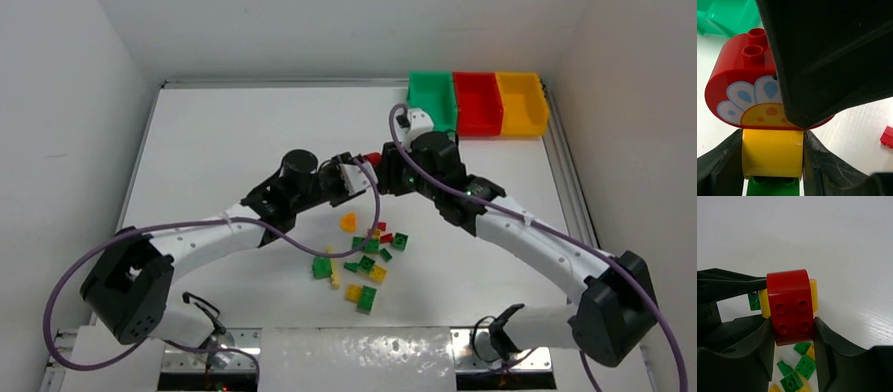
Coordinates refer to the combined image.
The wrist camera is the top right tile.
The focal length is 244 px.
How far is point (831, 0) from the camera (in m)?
0.064
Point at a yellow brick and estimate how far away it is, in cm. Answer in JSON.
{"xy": [771, 150], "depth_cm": 12.5}
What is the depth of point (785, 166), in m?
0.127
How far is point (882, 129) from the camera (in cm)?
29.3
